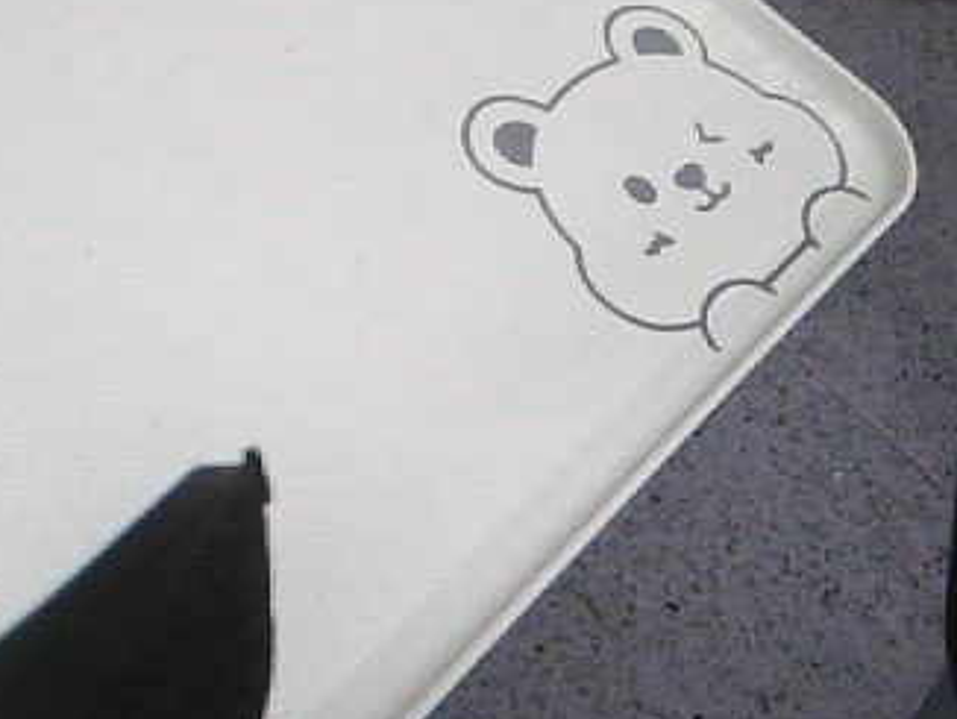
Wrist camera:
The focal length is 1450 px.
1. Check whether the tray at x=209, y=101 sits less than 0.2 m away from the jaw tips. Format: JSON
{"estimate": false}
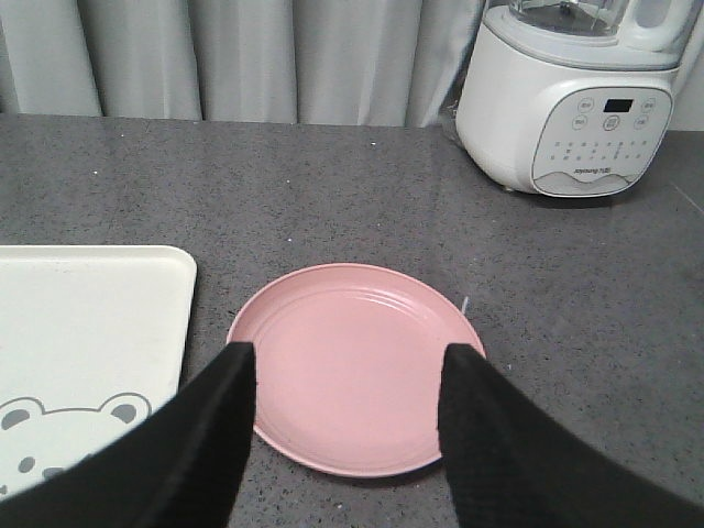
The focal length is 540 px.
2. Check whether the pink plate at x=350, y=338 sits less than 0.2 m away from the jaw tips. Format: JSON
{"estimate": false}
